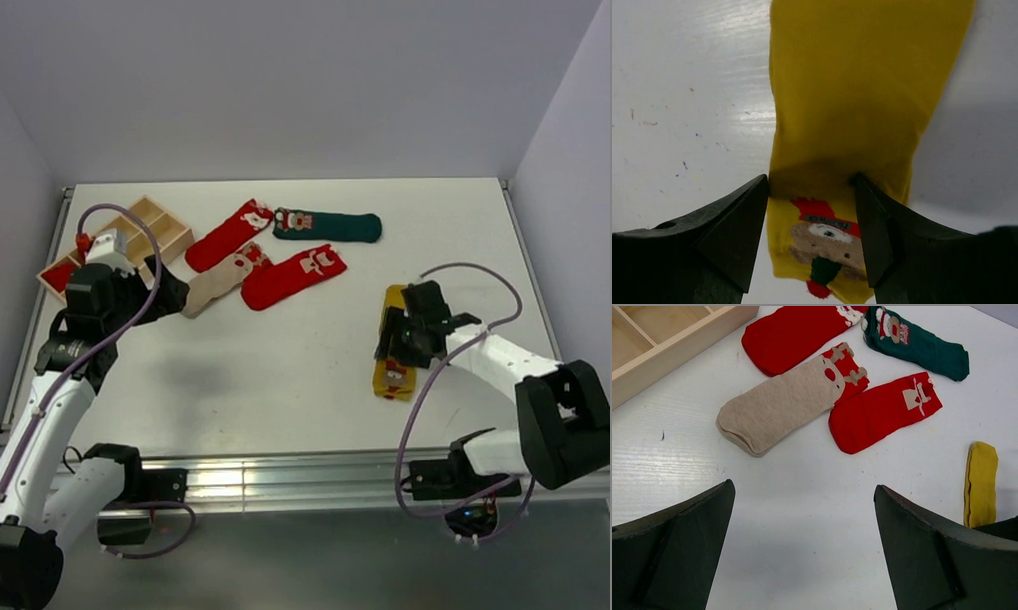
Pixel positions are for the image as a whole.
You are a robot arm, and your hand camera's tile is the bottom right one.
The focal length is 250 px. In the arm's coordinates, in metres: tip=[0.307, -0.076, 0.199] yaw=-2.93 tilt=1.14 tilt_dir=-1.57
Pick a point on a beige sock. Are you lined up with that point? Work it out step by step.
Beige sock: pixel (777, 404)
Spot straight below the gripper: (748, 501)
Gap right in the picture: about 0.026 m
Gap up in the picture: about 0.130 m
Picture right, in the arm's axes = (cos(yaw), sin(yaw)) = (cos(-2.93), sin(-2.93)) = (-0.978, -0.210)
Picture up, in the arm's axes = (-sin(yaw), cos(yaw)) = (0.210, -0.978)
Move = gap right * picture right + gap up * picture up = 0.026 * (-0.978, -0.210) + 0.130 * (0.210, -0.978) = (0.002, -0.133) m
Target = tip + move = (0.307, -0.076) + (0.002, -0.133) = (0.309, -0.209) m
Distance to move = sqrt(0.002^2 + (-0.133)^2) = 0.133 m
Lined up (within 0.02 m)? 0.133 >= 0.02, so no
